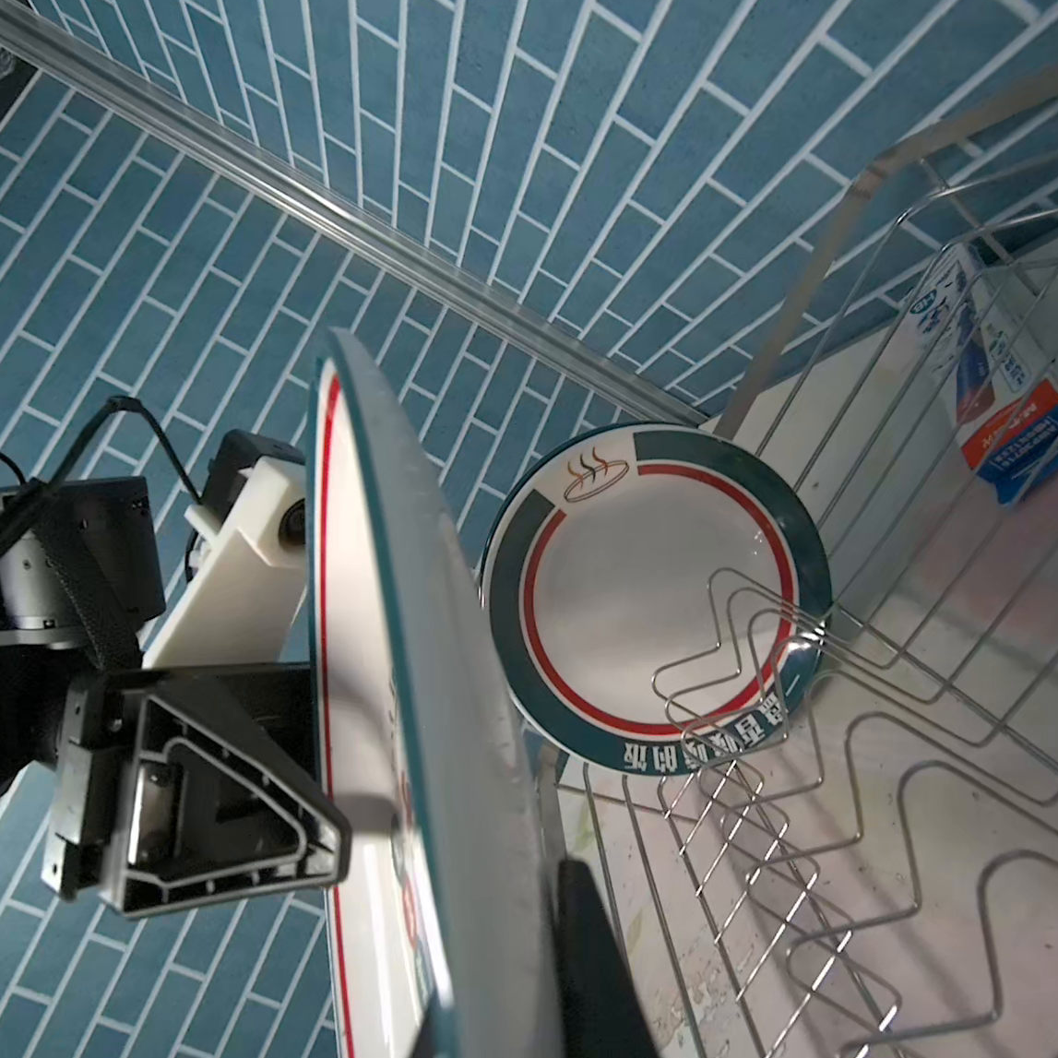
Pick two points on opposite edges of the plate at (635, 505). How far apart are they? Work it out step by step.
True span ≈ 18.2 cm
Edges: (601, 431), (715, 758)
Apparent span = sqrt((715 - 601)^2 + (758 - 431)^2) = 346 px
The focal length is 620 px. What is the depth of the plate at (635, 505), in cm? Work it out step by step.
Distance from the camera = focal length * true span / apparent span = 620 * 18.2 / 346 = 32.6 cm
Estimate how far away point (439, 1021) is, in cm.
5.8
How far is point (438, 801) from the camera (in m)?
0.065
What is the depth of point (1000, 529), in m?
0.305
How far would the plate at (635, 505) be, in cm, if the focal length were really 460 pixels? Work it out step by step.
Distance from the camera = focal length * true span / apparent span = 460 * 18.2 / 346 = 24.2 cm
